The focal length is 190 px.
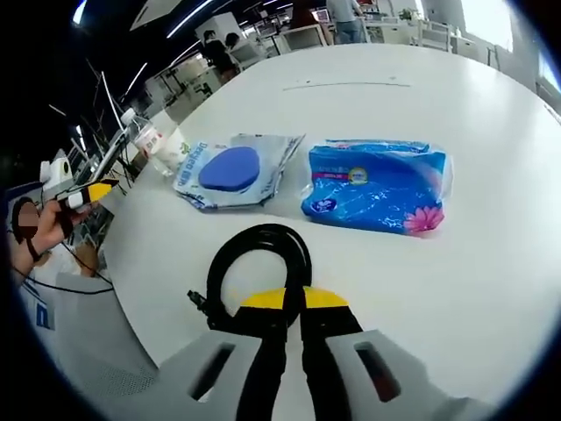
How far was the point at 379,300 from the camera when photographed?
11.0 centimetres

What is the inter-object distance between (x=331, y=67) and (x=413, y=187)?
0.443 metres

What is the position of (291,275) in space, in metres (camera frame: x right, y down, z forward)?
(0.003, 0.056, 0.141)

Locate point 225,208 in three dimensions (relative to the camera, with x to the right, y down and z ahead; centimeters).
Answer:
(-7.4, 0.3, 21.3)

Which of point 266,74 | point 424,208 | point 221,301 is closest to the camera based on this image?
point 424,208

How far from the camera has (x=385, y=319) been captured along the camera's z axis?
100 millimetres

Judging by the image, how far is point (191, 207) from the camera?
24.5 centimetres

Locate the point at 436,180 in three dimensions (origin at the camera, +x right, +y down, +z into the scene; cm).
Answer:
(12.7, -2.2, 12.0)

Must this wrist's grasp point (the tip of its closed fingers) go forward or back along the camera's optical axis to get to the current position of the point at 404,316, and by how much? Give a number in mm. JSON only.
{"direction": "back", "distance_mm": 32}

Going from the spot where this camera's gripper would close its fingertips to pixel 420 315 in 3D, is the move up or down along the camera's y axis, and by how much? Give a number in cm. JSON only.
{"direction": "down", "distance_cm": 2.4}

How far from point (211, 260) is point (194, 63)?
519.7cm

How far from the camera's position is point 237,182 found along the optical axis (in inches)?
8.66

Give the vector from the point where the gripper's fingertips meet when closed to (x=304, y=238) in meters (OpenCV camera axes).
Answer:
(0.003, -0.027, 0.033)

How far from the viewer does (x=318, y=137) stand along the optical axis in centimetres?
23.2

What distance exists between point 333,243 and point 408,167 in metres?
0.096

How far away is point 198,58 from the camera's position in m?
3.097

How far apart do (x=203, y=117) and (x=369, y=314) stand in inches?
23.80

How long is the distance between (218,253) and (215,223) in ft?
0.159

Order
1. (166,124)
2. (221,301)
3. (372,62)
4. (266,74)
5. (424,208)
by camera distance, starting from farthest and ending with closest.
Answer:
(166,124) > (266,74) > (372,62) > (221,301) > (424,208)

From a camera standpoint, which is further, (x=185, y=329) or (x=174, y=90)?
(x=174, y=90)

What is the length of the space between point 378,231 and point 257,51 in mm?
2978

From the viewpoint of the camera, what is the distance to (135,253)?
24.7 centimetres

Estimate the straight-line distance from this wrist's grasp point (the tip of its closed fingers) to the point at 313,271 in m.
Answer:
0.017

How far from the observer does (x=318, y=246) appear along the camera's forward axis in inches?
6.00

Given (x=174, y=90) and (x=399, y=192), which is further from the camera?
(x=174, y=90)

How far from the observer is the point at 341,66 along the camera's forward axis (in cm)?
38.6

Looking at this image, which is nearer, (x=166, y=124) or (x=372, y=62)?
(x=372, y=62)
